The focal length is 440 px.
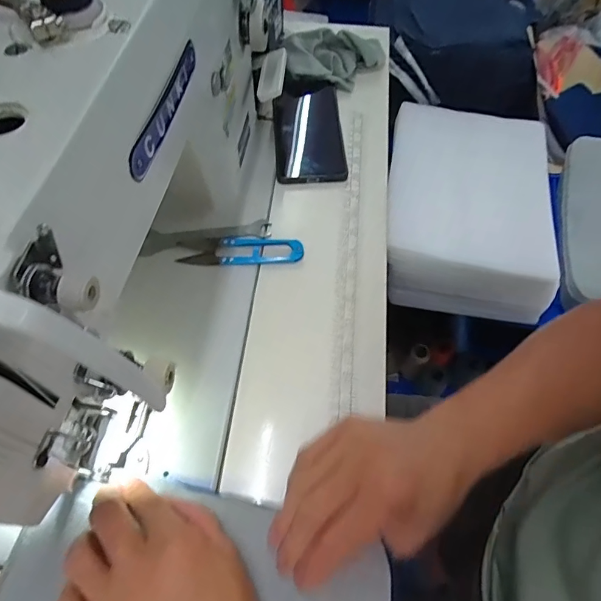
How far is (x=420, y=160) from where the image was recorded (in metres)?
0.879

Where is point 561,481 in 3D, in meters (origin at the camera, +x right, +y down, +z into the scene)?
(0.205, 0.142, 0.342)

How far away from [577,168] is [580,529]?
0.701 m

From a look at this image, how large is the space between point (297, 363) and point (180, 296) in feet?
0.515

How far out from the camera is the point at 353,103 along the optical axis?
532mm

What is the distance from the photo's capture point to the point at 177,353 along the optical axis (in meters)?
0.382

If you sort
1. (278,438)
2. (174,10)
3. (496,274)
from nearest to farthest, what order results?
1. (174,10)
2. (278,438)
3. (496,274)

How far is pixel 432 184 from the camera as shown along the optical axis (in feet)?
3.124

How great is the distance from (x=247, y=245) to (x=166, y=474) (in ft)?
0.698

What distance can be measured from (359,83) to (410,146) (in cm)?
31.9

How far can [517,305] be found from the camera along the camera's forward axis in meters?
0.639

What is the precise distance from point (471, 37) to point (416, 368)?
0.682m

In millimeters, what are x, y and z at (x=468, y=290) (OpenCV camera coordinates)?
(243, -14, 629)

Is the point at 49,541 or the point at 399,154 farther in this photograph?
the point at 399,154

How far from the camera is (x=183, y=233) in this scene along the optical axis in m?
0.431

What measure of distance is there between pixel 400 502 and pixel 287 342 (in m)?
0.256

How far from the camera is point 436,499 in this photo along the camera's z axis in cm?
27.4

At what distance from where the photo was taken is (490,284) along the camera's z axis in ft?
1.992

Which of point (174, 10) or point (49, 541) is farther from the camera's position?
point (49, 541)

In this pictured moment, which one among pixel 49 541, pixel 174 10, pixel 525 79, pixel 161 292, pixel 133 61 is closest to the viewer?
pixel 133 61

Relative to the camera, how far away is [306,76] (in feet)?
1.743

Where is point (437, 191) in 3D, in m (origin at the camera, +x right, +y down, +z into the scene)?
(0.307, -0.244, 0.975)

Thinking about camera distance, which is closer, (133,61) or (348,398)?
(133,61)
